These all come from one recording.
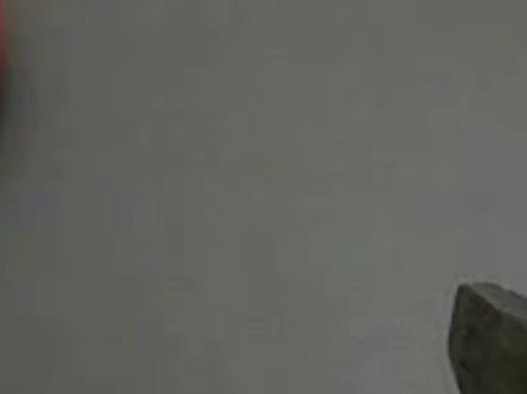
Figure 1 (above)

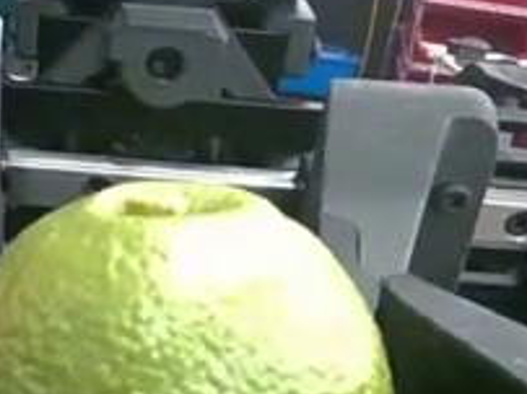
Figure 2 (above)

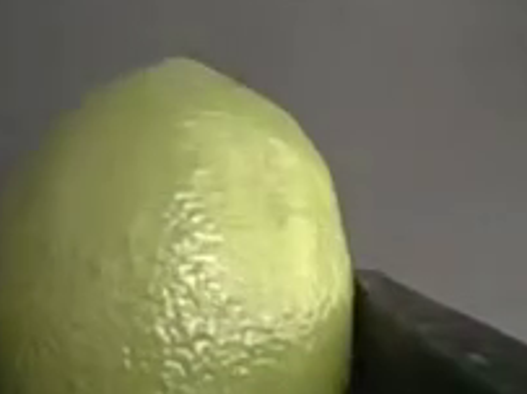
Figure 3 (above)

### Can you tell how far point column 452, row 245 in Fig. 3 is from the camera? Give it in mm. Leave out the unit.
188

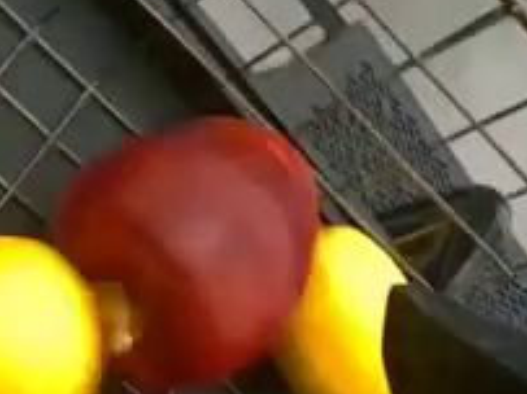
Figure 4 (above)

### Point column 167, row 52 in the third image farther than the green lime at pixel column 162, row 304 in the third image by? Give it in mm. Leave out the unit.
76

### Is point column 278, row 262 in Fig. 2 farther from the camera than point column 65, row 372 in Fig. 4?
no

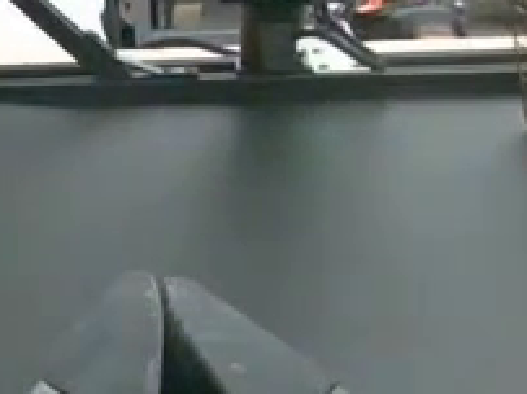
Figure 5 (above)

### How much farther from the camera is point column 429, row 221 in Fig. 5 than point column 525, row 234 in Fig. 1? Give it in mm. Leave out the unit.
321

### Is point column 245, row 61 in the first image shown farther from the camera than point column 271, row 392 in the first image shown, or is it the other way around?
point column 245, row 61 in the first image shown

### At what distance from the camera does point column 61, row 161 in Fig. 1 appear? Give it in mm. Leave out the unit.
228

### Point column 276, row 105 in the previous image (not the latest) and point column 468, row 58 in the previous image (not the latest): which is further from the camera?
point column 468, row 58 in the previous image (not the latest)

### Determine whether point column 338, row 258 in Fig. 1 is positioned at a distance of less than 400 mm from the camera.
yes

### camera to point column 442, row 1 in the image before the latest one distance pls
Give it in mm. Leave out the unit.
2105

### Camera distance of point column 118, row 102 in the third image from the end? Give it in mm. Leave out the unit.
107

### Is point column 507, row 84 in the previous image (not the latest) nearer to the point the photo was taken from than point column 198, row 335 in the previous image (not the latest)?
no

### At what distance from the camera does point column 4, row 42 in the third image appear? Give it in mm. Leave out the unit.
153

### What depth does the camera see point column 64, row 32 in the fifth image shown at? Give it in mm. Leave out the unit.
740

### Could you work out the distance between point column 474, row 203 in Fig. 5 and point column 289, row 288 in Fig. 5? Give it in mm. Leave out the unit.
161

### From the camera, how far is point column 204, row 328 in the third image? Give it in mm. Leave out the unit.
94

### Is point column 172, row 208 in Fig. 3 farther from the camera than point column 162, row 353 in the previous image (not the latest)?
no

